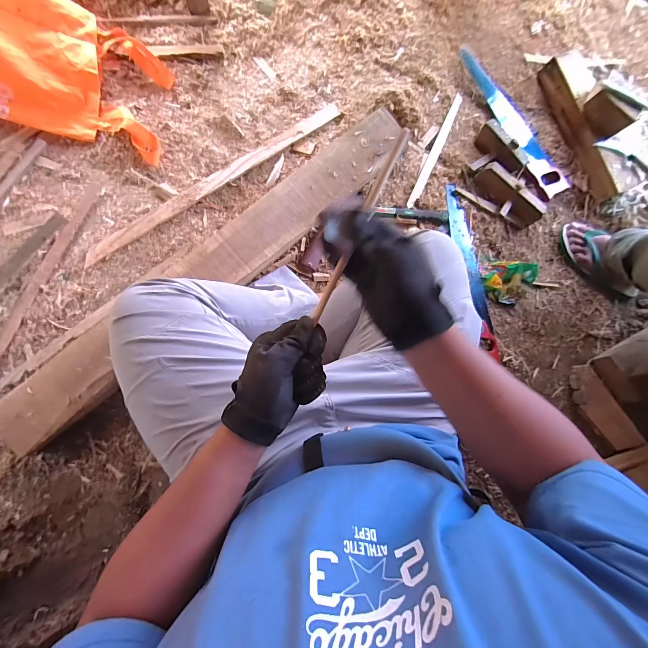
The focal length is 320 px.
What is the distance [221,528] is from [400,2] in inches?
50.02

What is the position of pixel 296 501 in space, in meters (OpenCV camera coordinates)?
(-0.027, 0.175, 0.313)

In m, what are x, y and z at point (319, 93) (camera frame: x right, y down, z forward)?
(-0.012, -0.621, 0.856)

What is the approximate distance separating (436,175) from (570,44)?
2.057ft

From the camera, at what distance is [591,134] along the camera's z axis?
85.7cm

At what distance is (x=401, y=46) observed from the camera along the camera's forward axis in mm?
873

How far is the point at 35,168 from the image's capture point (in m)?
0.732

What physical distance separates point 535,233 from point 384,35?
0.680 meters

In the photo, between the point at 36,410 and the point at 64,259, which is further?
the point at 64,259

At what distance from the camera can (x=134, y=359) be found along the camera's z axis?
1.593 ft

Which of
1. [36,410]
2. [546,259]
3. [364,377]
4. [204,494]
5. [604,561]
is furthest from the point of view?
[546,259]

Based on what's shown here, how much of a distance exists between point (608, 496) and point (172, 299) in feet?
1.916

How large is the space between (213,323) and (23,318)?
1.565 feet

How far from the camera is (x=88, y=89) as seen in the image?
2.412ft

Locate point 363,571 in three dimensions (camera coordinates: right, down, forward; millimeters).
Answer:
(31, 191, 246)

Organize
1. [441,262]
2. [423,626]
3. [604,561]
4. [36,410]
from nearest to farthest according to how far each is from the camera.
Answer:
[423,626] < [604,561] < [441,262] < [36,410]

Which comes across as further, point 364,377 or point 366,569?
point 364,377

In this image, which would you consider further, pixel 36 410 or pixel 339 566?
pixel 36 410

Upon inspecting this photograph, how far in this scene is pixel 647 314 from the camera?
2.866 ft

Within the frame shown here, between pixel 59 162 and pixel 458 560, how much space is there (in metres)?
1.044

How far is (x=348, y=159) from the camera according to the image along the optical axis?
766mm

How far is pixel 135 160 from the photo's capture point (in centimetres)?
77.3

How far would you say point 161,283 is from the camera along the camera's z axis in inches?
21.74
